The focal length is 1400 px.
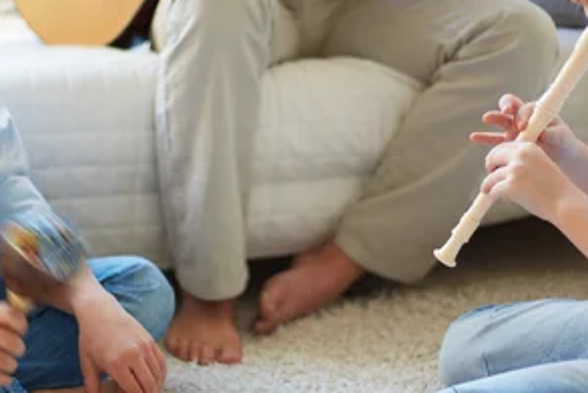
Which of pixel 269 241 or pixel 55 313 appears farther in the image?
pixel 269 241

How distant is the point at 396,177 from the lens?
1.73m

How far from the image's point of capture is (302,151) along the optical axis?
1.72 meters

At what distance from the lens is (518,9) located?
1.74 m

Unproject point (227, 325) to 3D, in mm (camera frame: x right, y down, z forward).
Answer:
(-79, 154, 1669)

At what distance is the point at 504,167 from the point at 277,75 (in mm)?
562

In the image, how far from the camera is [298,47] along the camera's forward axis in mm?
1851

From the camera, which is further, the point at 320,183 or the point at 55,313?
the point at 320,183

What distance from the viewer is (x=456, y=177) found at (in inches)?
67.7

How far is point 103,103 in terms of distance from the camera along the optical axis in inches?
65.9

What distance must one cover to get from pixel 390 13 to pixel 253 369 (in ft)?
1.69

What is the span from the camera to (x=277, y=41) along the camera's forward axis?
180cm

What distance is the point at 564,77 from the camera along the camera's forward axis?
124cm

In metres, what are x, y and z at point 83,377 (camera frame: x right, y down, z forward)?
(-0.22, 0.19, 1.47)

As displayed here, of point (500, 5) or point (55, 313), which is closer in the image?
point (55, 313)

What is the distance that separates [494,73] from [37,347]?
0.65 metres

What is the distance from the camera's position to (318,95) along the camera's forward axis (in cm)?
172

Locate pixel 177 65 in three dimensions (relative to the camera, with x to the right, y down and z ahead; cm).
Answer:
(-14, -16, 166)

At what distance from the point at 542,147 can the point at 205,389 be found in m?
0.47

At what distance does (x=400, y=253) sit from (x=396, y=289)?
98 mm

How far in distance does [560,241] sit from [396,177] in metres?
0.39
